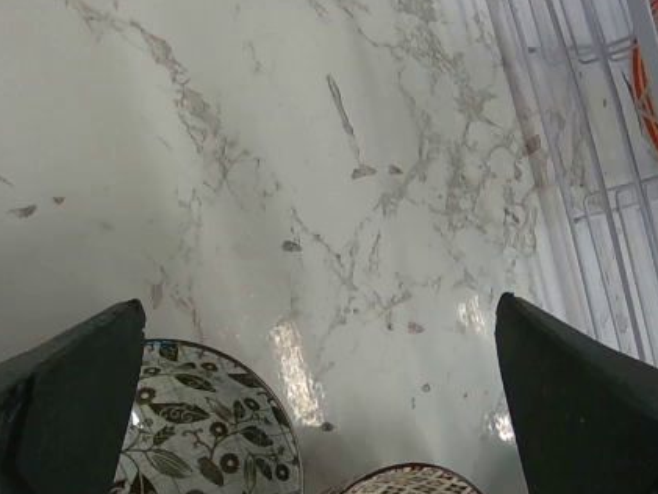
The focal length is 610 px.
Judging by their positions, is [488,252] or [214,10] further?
[488,252]

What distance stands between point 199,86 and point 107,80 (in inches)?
1.76

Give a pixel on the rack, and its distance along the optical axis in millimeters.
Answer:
(597, 125), 432 millimeters

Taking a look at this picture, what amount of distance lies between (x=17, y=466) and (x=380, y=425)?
0.844 feet

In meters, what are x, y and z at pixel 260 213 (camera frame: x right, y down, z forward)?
(-0.035, -0.017, 0.314)

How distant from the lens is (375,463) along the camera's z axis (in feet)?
1.06

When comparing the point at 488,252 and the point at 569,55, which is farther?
the point at 569,55

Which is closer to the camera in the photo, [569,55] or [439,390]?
[439,390]

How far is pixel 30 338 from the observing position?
0.859 feet

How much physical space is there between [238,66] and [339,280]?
12.5 centimetres

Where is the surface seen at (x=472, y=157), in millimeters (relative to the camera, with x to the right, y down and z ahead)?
(89, -56, 379)

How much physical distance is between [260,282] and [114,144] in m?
0.10

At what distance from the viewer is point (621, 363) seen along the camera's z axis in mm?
101

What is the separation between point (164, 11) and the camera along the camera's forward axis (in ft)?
1.00

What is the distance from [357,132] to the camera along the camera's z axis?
1.134 ft

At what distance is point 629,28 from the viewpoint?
46.1 centimetres

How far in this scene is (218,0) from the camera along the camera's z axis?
32.0 centimetres

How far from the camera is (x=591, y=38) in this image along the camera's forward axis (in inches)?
17.30
